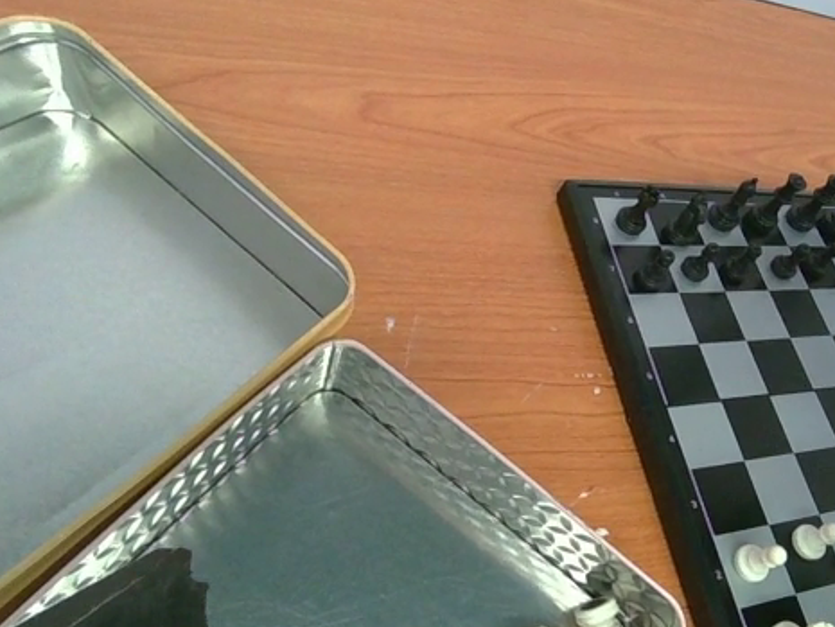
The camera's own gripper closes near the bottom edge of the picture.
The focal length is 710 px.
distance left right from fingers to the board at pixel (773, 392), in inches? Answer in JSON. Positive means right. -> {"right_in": 5.1}
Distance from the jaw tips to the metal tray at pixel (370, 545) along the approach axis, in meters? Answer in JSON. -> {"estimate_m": 0.143}
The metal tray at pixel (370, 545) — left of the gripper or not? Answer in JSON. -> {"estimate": true}
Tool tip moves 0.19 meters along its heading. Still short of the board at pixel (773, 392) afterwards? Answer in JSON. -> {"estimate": true}
